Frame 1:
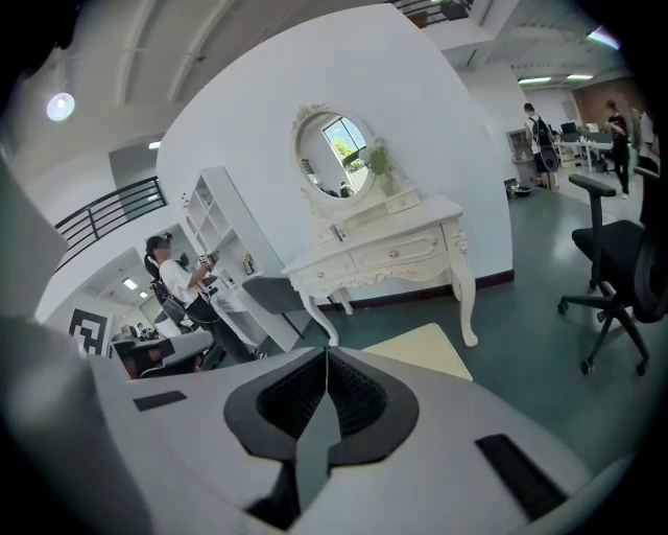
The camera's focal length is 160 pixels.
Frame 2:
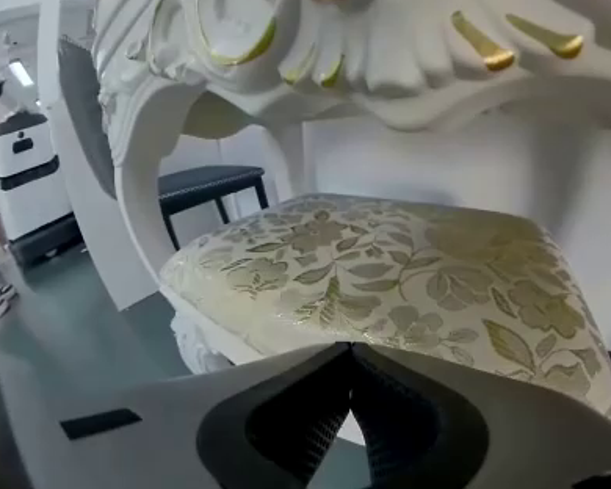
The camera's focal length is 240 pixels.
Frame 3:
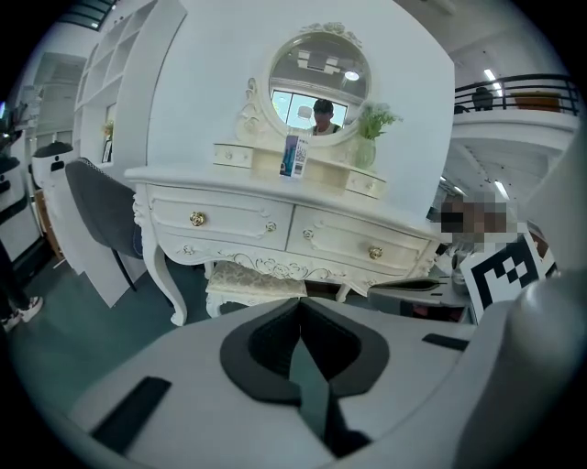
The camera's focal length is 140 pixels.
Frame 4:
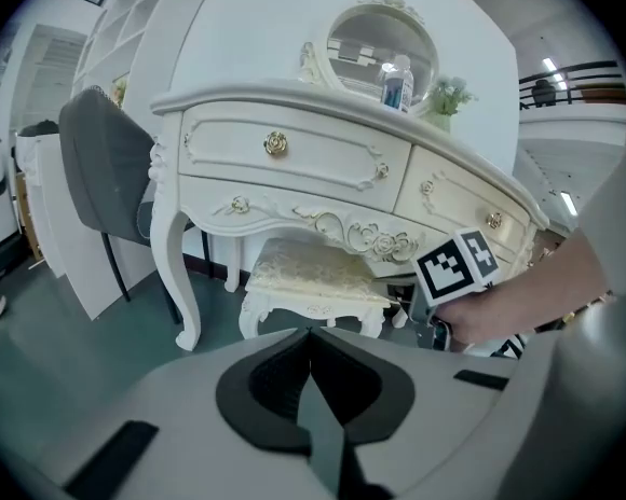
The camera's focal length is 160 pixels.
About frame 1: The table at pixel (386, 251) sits 2.1ft from the camera.
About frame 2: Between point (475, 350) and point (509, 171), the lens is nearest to point (475, 350).
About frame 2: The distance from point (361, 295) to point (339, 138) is 1.6ft.
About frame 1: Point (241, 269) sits 6.3ft from the camera.
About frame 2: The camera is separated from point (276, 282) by 0.5ft.
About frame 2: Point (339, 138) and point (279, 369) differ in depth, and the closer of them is point (279, 369).
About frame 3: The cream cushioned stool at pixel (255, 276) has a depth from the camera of 1.5ft.
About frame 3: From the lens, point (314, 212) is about 1.0ft away.
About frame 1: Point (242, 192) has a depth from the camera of 4.4ft.
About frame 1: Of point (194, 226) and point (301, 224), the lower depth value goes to point (301, 224).
